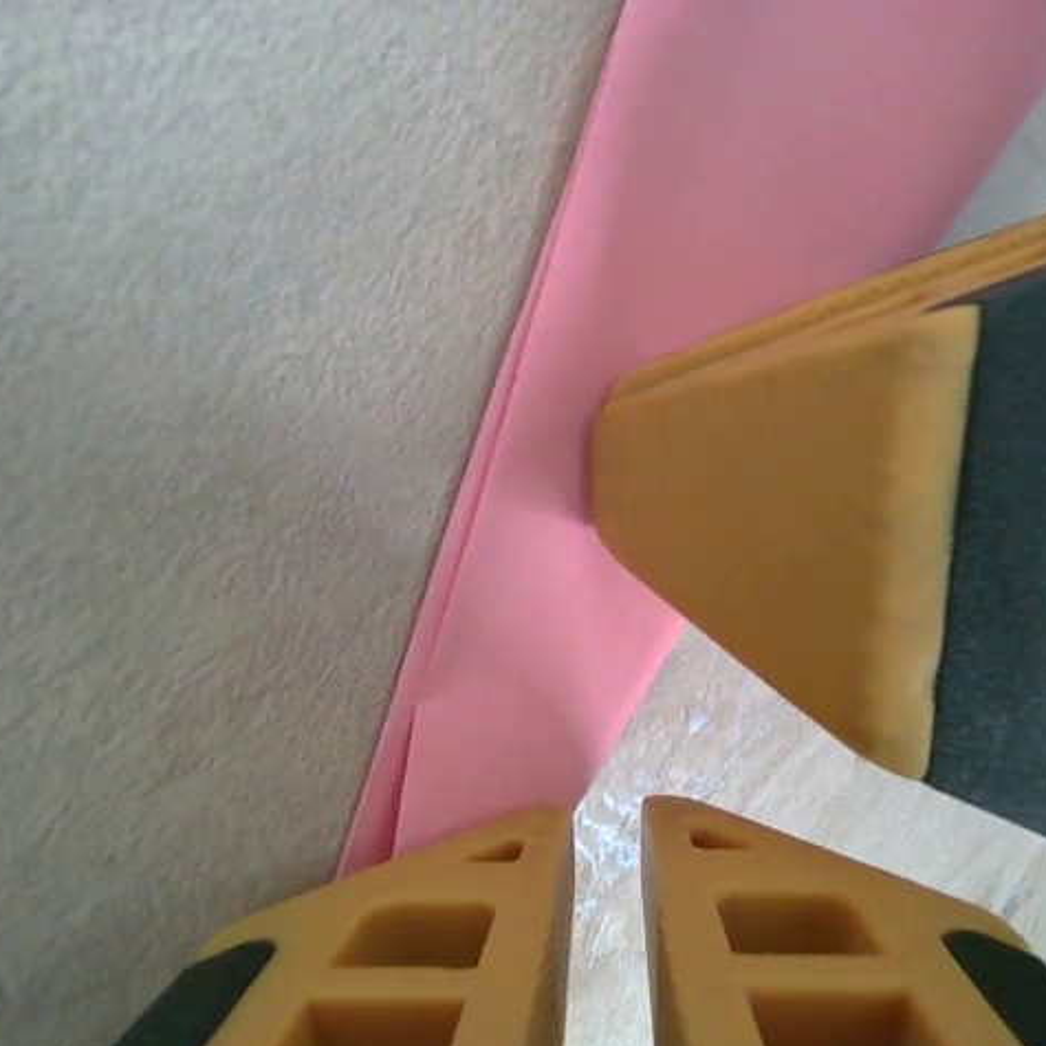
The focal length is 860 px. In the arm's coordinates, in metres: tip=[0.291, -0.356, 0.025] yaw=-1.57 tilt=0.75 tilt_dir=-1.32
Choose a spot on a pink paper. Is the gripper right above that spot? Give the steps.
Pink paper: pixel (780, 148)
Going straight down, the gripper lands at: (561, 809)
Offset right in the image ≈ 0.031 m
Offset up in the image ≈ 0.073 m
Image right, in the arm's axes = (cos(yaw), sin(yaw)) = (cos(-1.57), sin(-1.57)) = (0.001, -1.000)
Image up, in the arm's axes = (-sin(yaw), cos(yaw)) = (1.000, 0.001)
Move = offset right * image right + offset up * image up = 0.031 * (0.001, -1.000) + 0.073 * (1.000, 0.001) = (0.073, -0.031) m
New position = tip + move = (0.291, -0.356) + (0.073, -0.031) = (0.364, -0.387) m
Length of the move = sqrt(0.073^2 + (-0.031)^2) = 0.079 m
Lined up (within 0.02 m)? 0.079 >= 0.02, so no
